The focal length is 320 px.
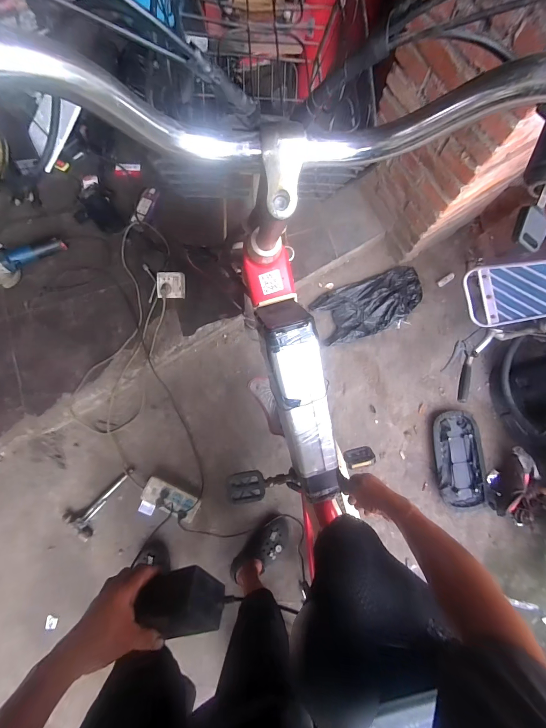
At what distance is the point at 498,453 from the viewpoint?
1.105 metres

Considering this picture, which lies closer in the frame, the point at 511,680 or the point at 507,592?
the point at 511,680

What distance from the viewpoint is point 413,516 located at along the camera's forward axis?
0.474 m

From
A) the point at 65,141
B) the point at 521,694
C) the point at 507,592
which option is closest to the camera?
the point at 521,694

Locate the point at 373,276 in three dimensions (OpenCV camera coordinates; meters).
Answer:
(0.366, -0.319, 1.174)

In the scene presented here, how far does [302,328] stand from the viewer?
45.9cm

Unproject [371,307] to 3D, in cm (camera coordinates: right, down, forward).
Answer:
(35.7, -20.2, 115.8)

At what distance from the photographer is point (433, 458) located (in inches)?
43.46

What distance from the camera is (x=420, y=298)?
116.1 cm

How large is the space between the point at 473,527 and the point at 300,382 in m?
1.036

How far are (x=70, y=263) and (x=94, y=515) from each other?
88.2 cm

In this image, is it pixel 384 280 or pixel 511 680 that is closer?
pixel 511 680

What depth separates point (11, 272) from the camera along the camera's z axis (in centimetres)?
111.8

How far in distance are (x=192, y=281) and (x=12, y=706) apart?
98.7 centimetres

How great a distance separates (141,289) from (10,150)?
0.668 m

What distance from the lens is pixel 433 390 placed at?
1.146 m

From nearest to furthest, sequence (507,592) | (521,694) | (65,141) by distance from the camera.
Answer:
1. (521,694)
2. (507,592)
3. (65,141)

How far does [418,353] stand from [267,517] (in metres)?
0.779

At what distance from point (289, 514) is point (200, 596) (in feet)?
2.475

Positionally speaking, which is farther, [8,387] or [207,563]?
[8,387]

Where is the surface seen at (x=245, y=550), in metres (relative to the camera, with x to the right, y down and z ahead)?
(-0.086, 0.596, 1.024)

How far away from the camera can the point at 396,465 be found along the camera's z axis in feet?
3.648

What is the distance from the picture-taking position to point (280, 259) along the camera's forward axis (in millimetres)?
475
